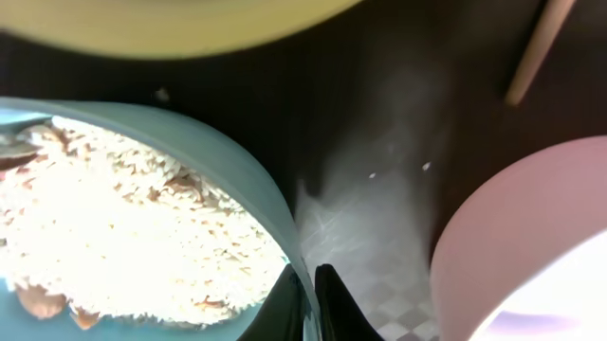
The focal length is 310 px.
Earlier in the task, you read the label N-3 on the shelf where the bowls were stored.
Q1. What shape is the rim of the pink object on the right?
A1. Curved, rounded

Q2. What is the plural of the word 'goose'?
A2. The plural of 'goose' is 'geese'.

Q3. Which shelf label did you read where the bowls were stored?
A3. N-3

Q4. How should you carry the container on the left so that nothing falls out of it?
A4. Keep it level, move slowly

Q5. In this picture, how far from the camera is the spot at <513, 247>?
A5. 7.6 cm.

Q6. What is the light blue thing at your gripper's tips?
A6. It is a bowl with pale, grainy food in it.

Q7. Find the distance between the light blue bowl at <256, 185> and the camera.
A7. 9.3 cm.

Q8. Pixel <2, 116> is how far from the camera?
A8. 8.7 cm.

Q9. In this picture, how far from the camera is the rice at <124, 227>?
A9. 10.6 cm.

